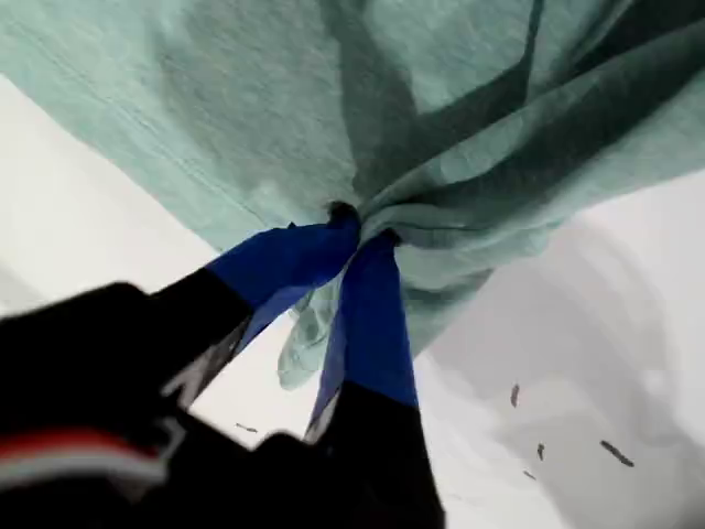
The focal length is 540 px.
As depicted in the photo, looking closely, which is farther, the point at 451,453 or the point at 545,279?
the point at 451,453

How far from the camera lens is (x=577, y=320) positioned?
0.152 m

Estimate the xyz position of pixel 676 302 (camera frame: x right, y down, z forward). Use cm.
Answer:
(8.3, 1.0, 13.8)

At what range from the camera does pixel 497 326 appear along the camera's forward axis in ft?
0.536

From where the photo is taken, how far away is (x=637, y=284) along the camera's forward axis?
13.8cm

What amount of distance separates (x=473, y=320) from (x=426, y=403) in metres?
0.051

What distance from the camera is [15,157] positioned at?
194mm

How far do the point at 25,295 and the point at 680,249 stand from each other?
0.862 ft

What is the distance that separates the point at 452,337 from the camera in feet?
0.571

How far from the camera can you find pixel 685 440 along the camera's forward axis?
170mm

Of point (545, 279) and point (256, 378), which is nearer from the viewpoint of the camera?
point (545, 279)

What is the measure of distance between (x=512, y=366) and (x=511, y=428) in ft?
0.113

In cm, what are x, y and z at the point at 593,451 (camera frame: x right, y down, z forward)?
(8.4, 6.5, 18.9)

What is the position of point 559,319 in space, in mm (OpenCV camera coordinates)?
(59, 15, 154)

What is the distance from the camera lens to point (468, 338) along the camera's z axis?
0.171 m

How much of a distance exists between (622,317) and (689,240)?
0.029 metres

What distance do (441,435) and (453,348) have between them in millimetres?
52

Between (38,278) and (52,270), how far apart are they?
0.048 ft

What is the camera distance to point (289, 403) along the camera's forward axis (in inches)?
9.12

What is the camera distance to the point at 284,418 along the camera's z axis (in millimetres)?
242

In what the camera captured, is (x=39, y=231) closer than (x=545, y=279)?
No
